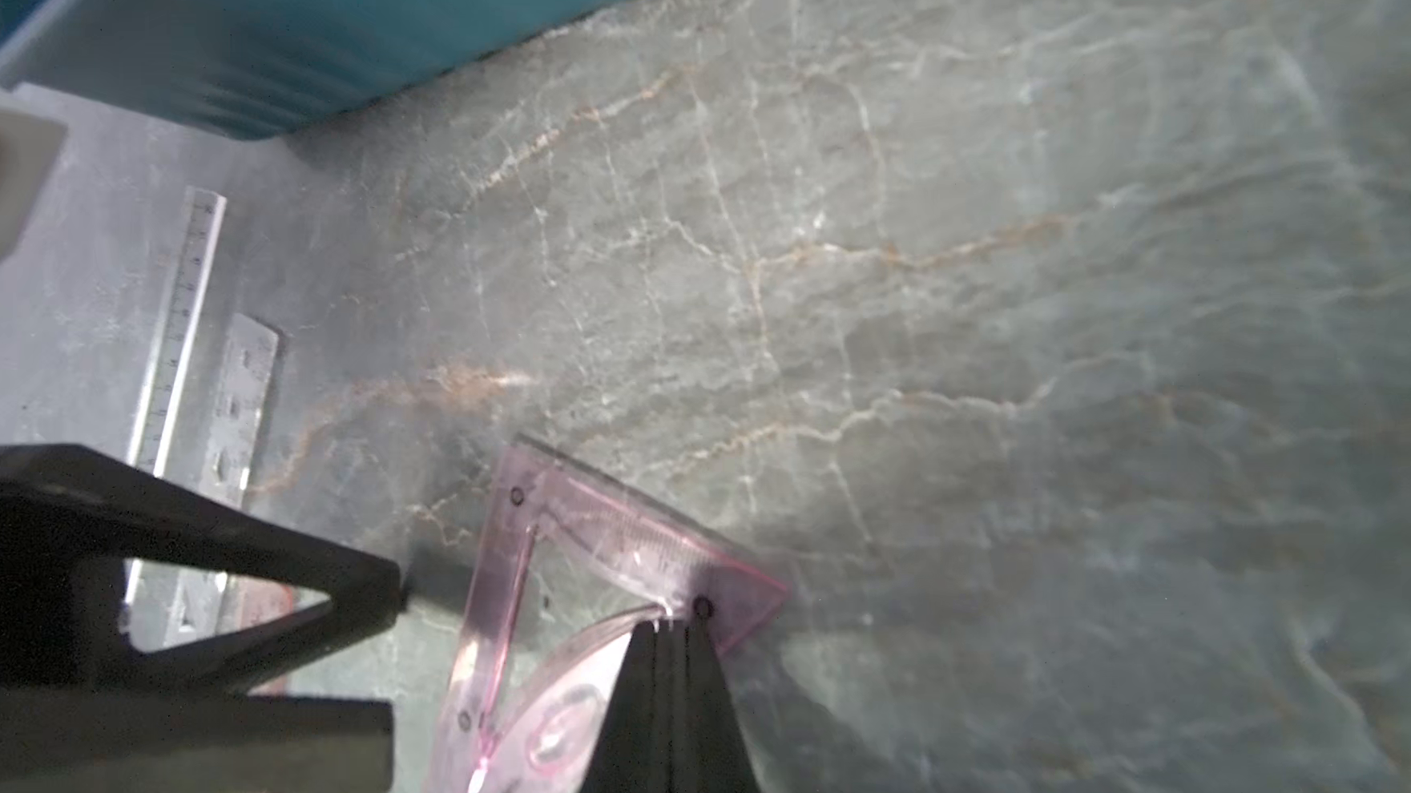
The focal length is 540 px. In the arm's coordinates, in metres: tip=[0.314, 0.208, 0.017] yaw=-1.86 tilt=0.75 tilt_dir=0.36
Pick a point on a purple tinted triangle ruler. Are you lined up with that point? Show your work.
Purple tinted triangle ruler: at (510, 754)
Going straight down, the gripper lands at: (685, 641)
Gap right in the picture ≈ -0.044 m
Gap up in the picture ≈ -0.032 m
Picture right, in the arm's axes = (cos(yaw), sin(yaw)) = (cos(-1.86), sin(-1.86)) = (-0.285, -0.958)
Picture up, in the arm's axes = (-sin(yaw), cos(yaw)) = (0.958, -0.285)
Move = gap right · picture right + gap up · picture up = -0.044 · (-0.285, -0.958) + (-0.032) · (0.958, -0.285) = (-0.018, 0.051) m
Goal = tip + move = (0.314, 0.208) + (-0.018, 0.051) = (0.296, 0.259) m
Length of the move = √((-0.018)² + 0.051²) = 0.054 m
Lined up (within 0.02 m)? 0.054 ≥ 0.02, so no
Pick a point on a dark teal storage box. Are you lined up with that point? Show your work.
Dark teal storage box: at (227, 7)
Going straight down, the gripper lands at: (685, 641)
Gap right in the picture ≈ -0.084 m
Gap up in the picture ≈ 0.119 m
Picture right, in the arm's axes = (cos(yaw), sin(yaw)) = (cos(-1.86), sin(-1.86)) = (-0.285, -0.958)
Picture up, in the arm's axes = (-sin(yaw), cos(yaw)) = (0.958, -0.285)
Move = gap right · picture right + gap up · picture up = -0.084 · (-0.285, -0.958) + 0.119 · (0.958, -0.285) = (0.138, 0.047) m
Goal = tip + move = (0.314, 0.208) + (0.138, 0.047) = (0.452, 0.255) m
Length of the move = √(0.138² + 0.047²) = 0.146 m
Lined up (within 0.02 m)? 0.146 ≥ 0.02, so no
